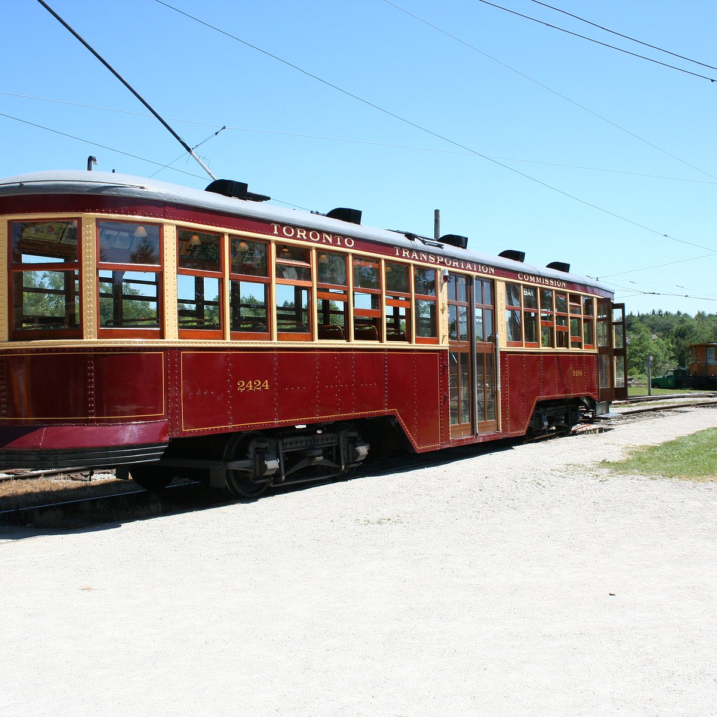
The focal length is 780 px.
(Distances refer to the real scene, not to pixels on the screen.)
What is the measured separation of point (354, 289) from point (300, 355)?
1.30 metres

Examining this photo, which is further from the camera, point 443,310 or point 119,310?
point 443,310

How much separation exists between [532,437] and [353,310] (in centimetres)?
665

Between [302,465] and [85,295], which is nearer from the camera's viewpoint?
[85,295]

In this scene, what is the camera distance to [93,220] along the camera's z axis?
727 centimetres

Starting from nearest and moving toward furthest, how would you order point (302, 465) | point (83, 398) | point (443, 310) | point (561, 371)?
point (83, 398), point (302, 465), point (443, 310), point (561, 371)

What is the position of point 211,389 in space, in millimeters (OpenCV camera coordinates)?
(-1490, 317, 7887)

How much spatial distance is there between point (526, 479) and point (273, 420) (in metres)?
3.17

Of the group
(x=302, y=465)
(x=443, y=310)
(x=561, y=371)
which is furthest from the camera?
(x=561, y=371)

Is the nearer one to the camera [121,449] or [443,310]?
[121,449]

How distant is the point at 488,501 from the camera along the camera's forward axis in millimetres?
8094

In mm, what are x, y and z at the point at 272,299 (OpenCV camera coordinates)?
(-939, -646, 8477)

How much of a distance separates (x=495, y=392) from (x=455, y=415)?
1.34 meters

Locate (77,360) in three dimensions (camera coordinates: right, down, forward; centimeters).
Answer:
(-259, 2, 720)

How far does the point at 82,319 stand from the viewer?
23.7 ft

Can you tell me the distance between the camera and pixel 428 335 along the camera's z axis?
11.3 meters

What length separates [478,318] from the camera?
1255 cm

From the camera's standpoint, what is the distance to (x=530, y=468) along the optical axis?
405 inches

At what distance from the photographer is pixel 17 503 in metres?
8.74

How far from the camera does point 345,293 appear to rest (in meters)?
9.55

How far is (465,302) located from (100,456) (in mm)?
6769

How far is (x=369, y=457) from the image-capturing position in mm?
12172

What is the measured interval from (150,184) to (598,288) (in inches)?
488
